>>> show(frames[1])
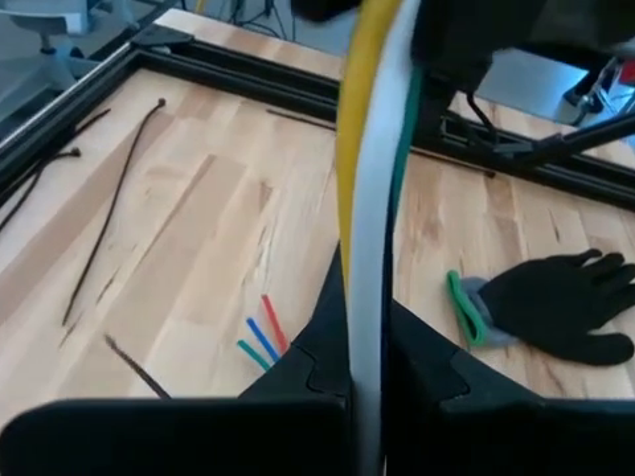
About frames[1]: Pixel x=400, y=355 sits 0.075 meters from the camera.
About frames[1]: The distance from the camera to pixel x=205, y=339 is 0.317 meters.
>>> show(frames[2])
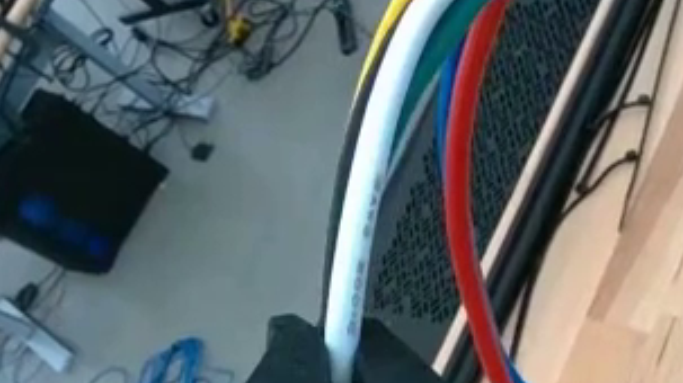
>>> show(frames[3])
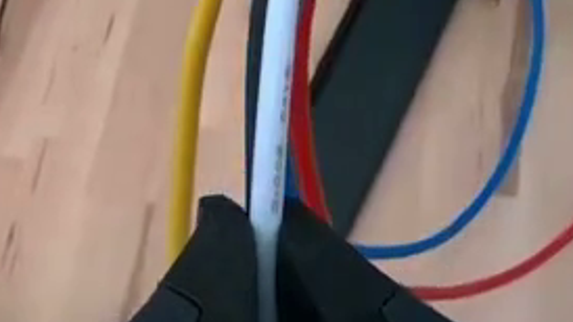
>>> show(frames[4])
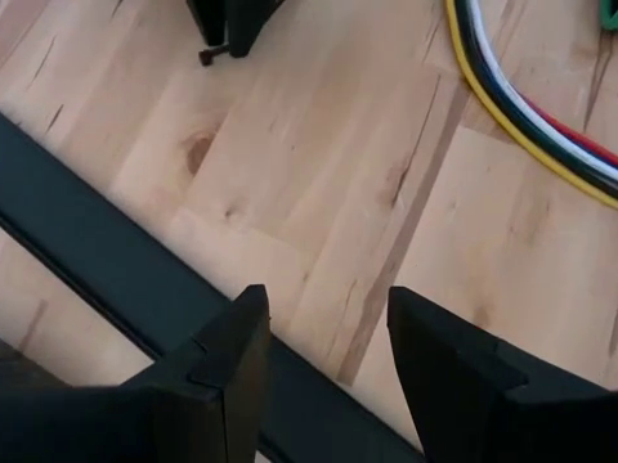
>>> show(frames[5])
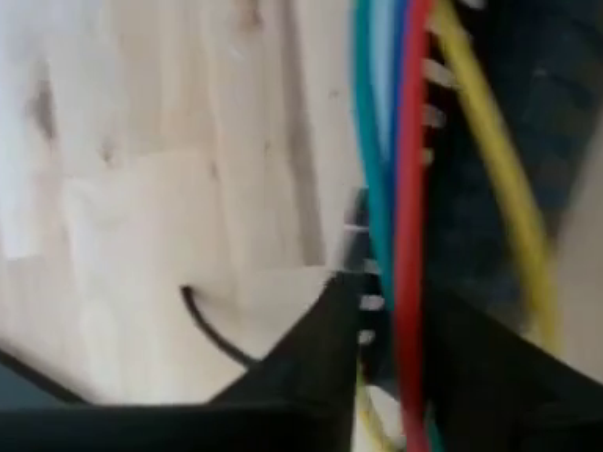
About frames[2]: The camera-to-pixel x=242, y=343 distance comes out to 1.961 meters.
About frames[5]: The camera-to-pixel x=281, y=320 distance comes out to 0.221 meters.
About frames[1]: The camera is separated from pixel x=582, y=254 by 0.426 meters.
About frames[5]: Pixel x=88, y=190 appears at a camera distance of 0.254 meters.
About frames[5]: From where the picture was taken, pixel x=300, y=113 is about 0.210 meters away.
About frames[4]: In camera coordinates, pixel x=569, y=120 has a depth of 0.255 meters.
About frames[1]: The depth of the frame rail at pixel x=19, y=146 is 0.389 meters.
